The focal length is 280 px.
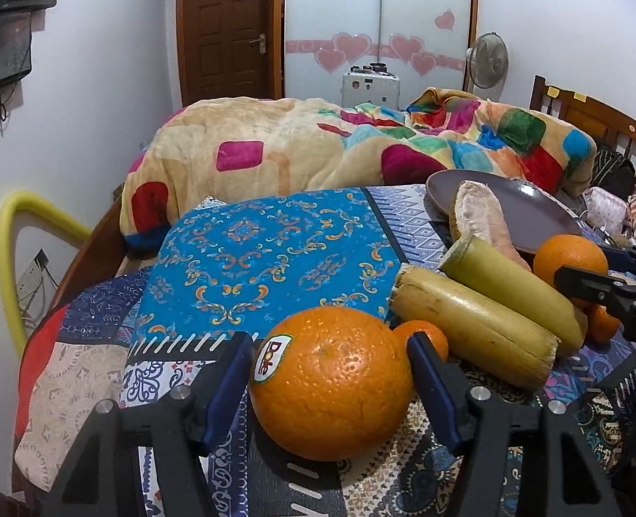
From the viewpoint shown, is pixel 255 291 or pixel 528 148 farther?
pixel 528 148

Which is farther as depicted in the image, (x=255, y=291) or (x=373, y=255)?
(x=373, y=255)

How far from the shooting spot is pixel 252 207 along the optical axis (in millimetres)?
285

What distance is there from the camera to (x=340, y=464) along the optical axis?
0.328 ft

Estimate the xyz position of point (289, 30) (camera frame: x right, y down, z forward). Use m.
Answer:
(-0.223, -1.589, 1.483)

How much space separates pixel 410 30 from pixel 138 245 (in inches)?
86.62

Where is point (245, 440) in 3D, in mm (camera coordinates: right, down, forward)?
(-35, 85, 110)

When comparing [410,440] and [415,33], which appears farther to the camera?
[415,33]

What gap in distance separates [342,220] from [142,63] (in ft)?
7.391

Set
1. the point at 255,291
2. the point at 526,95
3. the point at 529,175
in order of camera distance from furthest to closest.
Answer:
the point at 526,95 > the point at 529,175 > the point at 255,291

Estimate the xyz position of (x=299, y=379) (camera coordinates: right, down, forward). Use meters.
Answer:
(-0.006, 0.040, 0.088)

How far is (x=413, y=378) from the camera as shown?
0.097m

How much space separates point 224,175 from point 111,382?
395 millimetres

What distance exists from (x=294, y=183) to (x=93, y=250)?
15.81 inches

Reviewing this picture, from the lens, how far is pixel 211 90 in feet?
6.984

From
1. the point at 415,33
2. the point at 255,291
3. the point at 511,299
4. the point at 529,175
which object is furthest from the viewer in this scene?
the point at 415,33

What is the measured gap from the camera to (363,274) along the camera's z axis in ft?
0.673

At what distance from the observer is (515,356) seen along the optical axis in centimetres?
11.0

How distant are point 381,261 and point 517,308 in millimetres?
110

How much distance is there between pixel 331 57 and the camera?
1.640 m

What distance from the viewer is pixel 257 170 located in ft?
1.592

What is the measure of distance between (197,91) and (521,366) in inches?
112.04

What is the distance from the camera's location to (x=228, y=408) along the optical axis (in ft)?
0.253
